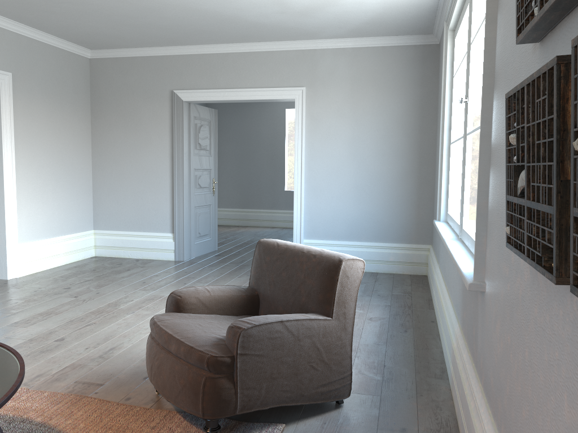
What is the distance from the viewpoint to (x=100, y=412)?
2.48 meters

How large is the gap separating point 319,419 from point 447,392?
791mm

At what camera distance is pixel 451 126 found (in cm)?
428

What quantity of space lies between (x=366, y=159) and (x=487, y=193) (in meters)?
3.94

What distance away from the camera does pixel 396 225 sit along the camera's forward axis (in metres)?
5.93

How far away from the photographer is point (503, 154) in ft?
5.73

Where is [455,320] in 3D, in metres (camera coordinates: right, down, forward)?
(0.99, 0.64, 2.97)

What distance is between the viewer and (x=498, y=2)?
1.96 m

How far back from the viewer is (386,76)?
581 centimetres

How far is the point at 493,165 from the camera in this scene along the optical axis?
195 centimetres

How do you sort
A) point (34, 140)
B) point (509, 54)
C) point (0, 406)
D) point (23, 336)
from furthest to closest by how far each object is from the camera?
point (34, 140) > point (23, 336) > point (509, 54) > point (0, 406)

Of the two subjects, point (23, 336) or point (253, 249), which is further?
point (253, 249)

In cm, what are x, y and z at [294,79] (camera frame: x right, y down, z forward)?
(6, -162, 605)

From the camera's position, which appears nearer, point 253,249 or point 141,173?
point 141,173

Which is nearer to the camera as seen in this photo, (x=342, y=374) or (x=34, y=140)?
(x=342, y=374)

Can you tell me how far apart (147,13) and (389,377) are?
407 centimetres

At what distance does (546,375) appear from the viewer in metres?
1.16

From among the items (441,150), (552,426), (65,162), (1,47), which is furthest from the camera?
(65,162)

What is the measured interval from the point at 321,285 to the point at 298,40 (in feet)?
13.6

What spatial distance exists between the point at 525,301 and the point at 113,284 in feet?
15.1

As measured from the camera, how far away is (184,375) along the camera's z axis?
2.21 meters

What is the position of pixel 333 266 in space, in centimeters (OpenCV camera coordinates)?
(22, 27, 250)

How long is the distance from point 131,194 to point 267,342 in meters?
4.94
